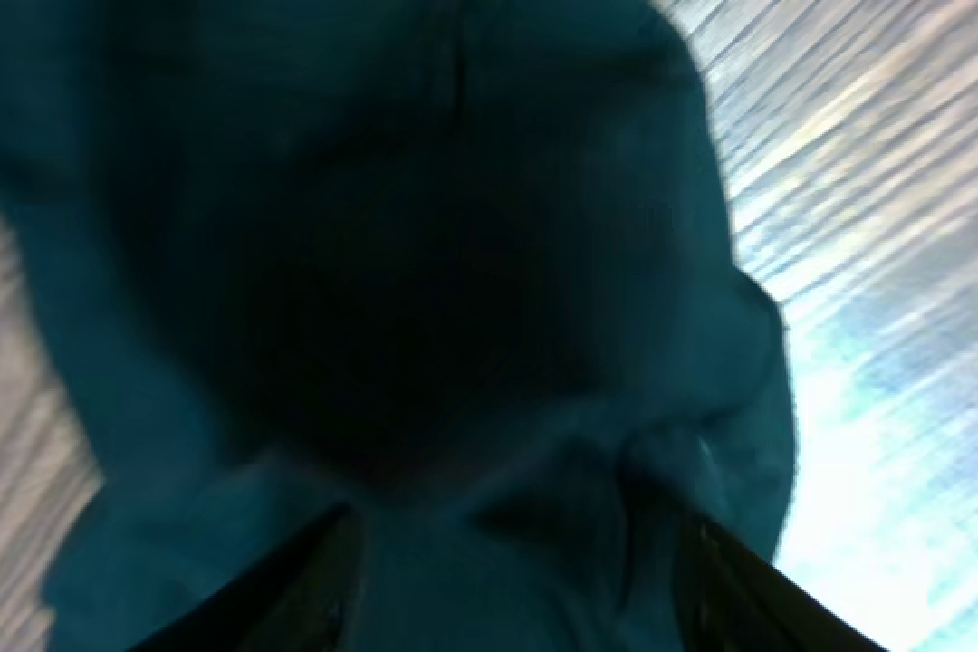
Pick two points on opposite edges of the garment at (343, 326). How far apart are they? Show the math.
True span ≈ 22.4 cm
Endpoints: (38, 326), (781, 326)
Span in the image = 781 - 38 = 743 px
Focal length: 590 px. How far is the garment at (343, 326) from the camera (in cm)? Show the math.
Depth = focal length × true span / span in the image = 590 × 22.4 / 743 = 17.8 cm
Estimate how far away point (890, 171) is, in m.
0.166
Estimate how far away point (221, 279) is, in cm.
17.1
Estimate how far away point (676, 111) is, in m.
0.158
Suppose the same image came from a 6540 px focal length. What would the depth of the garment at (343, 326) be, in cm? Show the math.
Depth = focal length × true span / span in the image = 6540 × 22.4 / 743 = 197.2 cm
